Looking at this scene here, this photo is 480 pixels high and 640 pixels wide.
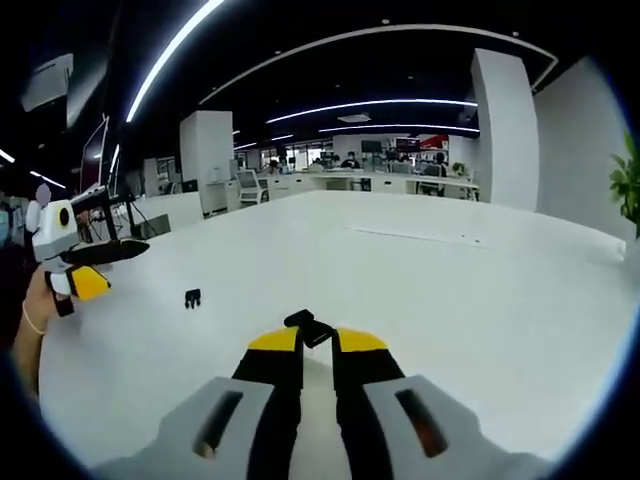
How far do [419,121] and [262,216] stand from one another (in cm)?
525.4

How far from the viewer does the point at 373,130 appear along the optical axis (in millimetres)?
4891

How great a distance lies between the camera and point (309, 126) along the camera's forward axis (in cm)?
512.6

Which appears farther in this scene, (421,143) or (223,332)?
(421,143)

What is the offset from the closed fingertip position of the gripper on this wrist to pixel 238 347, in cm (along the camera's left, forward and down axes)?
(7.7, 1.9, 3.3)

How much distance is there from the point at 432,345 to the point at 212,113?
5.383 metres

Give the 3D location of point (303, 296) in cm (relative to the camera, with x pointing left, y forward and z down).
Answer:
(1.6, 21.5, 6.0)

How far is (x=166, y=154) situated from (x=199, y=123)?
150.5 cm

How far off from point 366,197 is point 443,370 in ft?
2.567

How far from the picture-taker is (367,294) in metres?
0.210

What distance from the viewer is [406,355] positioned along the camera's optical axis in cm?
12.9

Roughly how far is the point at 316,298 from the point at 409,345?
10.5 cm

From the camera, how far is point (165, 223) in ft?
5.140

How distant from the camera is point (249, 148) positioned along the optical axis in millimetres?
5332

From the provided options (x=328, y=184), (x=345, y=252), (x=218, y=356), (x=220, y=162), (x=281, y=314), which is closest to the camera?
(x=218, y=356)

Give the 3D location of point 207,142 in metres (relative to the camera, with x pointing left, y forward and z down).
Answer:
(2.486, 3.858, -2.159)

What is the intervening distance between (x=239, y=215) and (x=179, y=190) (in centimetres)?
501.7

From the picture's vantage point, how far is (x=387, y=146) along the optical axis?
193.65 inches

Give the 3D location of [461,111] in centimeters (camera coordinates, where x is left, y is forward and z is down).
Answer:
(-316.7, 323.8, -285.2)

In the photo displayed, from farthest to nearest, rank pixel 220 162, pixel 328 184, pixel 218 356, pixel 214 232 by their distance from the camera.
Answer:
pixel 220 162 > pixel 328 184 > pixel 214 232 > pixel 218 356

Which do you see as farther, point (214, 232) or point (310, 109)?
point (310, 109)

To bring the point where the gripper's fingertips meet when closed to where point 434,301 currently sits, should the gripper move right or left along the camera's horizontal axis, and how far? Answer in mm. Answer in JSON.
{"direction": "right", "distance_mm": 105}

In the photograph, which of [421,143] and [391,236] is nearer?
[391,236]

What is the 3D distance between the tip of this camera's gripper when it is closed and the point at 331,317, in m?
0.055

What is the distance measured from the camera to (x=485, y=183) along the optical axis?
2076 millimetres

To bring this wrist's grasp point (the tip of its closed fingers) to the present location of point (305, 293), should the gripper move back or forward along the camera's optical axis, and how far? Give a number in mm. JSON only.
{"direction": "forward", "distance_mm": 93}

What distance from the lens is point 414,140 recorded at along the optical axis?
4547 mm
